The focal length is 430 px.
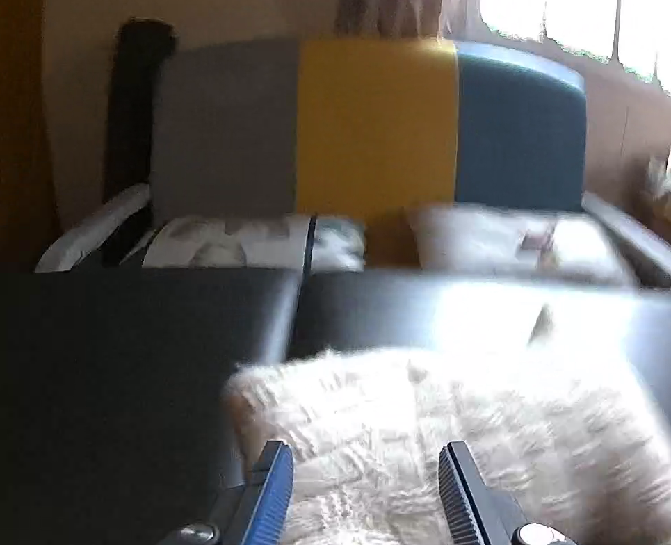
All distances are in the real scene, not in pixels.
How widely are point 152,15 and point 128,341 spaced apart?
1164 millimetres

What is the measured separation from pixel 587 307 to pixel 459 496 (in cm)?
45.6

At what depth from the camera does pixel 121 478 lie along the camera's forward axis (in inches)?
9.35

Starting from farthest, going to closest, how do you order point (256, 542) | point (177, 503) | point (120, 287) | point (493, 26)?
point (493, 26) → point (120, 287) → point (177, 503) → point (256, 542)

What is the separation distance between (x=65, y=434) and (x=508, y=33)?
1.436 meters

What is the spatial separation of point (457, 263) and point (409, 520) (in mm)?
707

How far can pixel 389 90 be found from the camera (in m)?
0.947

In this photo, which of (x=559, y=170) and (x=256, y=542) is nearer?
(x=256, y=542)

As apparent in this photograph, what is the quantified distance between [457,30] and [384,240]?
699 mm

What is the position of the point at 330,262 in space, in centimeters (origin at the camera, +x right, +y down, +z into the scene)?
(-0.9, -1.8, 77.1)

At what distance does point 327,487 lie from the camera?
0.161 m

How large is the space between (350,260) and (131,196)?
55.8 cm

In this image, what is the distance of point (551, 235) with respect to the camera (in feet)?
2.753

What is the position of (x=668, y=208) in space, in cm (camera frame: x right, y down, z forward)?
(104.3, -25.2, 105.9)

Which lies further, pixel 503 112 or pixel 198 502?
pixel 503 112

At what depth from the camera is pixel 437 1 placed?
95.9cm

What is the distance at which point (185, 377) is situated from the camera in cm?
33.6

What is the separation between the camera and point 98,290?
0.483m

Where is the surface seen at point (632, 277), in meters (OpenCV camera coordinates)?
(0.648, -0.013, 0.783)

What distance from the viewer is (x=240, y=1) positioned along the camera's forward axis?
1056 mm

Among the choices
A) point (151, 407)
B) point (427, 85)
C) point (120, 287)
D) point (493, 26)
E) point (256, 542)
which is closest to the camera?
point (256, 542)

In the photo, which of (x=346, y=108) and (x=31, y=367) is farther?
(x=346, y=108)

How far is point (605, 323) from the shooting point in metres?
0.420
